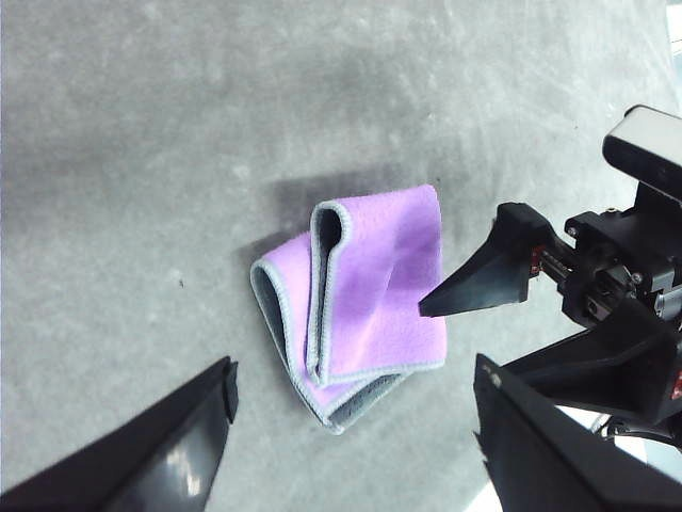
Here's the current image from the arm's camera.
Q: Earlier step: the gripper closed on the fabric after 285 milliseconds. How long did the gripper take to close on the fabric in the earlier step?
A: The gripper took 285 milliseconds to close on the fabric.
Q: Tell me the distance between the camera and the spot at x=225, y=365.
A: 4.6 inches
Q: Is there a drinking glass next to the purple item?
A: No, there is no drinking glass next to the purple item.
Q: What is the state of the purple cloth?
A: Folded.
Q: How far is the spot at x=442, y=173 from me, looking through this camera?
A: 15.2 inches
Q: need distance the cloth at x=362, y=293 to the spot at x=225, y=365
A: 7.1 inches
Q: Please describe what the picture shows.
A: A folded purple cloth with grey edging lies on a grey surface, with black robotic fingers at the right and dark gripper jaws at the bottom edge.
